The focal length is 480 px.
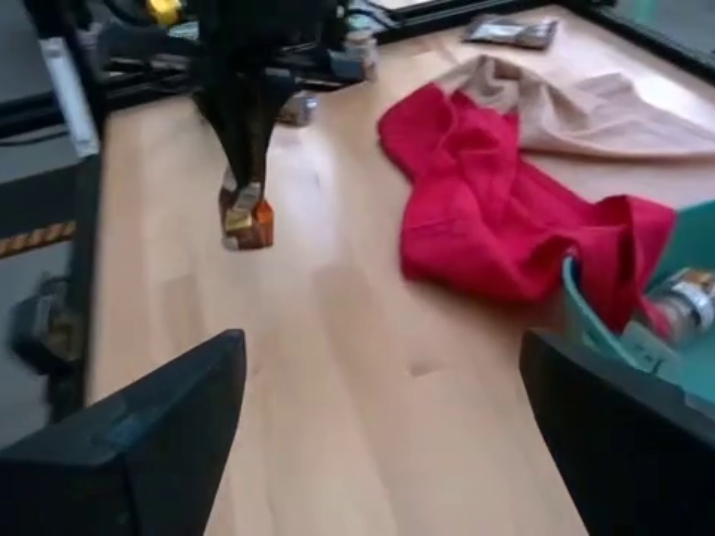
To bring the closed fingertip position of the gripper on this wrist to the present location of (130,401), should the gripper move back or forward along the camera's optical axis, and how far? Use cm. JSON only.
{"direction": "back", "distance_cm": 4.1}

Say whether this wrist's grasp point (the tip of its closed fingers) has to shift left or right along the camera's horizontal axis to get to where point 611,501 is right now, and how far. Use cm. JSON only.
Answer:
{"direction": "right", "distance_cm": 3.6}

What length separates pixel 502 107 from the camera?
1.791 ft

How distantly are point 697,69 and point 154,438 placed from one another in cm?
73.4

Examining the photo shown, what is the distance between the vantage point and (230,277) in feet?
1.433

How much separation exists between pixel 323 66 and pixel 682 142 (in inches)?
15.16

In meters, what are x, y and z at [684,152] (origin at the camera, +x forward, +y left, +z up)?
(0.474, -0.317, 0.112)

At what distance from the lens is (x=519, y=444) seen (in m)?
0.313

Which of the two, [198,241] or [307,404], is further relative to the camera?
[198,241]

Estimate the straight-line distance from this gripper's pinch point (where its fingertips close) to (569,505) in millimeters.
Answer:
244

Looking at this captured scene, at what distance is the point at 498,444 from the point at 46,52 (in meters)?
0.671

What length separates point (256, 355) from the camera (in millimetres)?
378

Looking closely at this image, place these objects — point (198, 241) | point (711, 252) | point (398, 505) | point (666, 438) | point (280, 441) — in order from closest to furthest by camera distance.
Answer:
point (666, 438)
point (398, 505)
point (280, 441)
point (711, 252)
point (198, 241)

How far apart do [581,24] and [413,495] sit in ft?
2.361

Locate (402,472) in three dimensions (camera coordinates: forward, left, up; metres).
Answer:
(0.307, -0.028, -0.130)

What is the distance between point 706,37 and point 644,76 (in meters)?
2.590

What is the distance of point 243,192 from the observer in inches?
13.58

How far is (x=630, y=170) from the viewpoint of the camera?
0.479 meters

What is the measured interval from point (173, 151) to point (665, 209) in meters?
0.523

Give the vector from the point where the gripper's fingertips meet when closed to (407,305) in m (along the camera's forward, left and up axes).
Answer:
(0.288, -0.032, -0.012)

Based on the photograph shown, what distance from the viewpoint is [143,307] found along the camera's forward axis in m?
0.423

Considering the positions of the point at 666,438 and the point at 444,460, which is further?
the point at 444,460

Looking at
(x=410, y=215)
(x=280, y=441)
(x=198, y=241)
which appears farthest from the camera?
(x=198, y=241)

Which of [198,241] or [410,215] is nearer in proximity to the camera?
[410,215]

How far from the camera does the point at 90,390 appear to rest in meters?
0.369

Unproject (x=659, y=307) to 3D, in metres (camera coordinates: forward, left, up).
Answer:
(0.328, -0.202, -0.027)

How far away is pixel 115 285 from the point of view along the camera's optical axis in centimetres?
44.6
